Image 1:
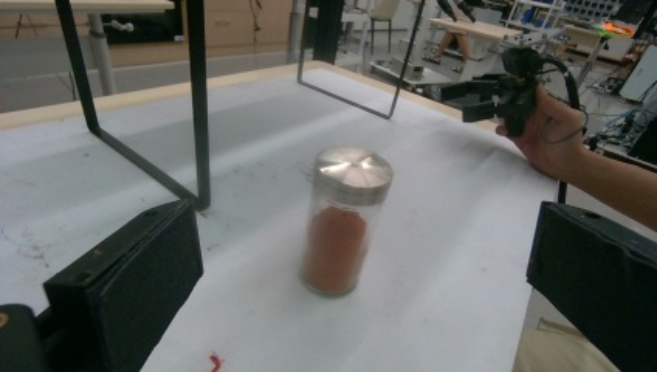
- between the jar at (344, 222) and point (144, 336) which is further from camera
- the jar at (344, 222)
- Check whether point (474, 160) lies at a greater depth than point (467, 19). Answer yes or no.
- no
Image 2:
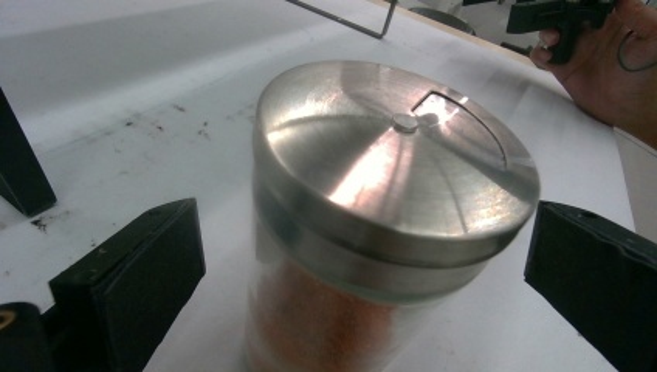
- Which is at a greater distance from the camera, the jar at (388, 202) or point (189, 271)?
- point (189, 271)
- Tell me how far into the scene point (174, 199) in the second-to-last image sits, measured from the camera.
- ~307 millimeters
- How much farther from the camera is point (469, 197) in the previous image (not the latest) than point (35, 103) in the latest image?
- 205 millimeters
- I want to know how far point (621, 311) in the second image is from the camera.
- ~64 millimeters
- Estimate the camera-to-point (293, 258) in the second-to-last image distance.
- ~273 millimeters
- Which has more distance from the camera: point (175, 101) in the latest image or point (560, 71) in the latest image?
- point (560, 71) in the latest image
